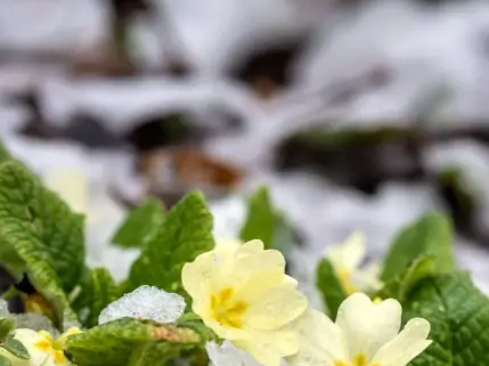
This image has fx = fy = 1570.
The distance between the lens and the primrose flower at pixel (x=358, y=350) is 14 inches.
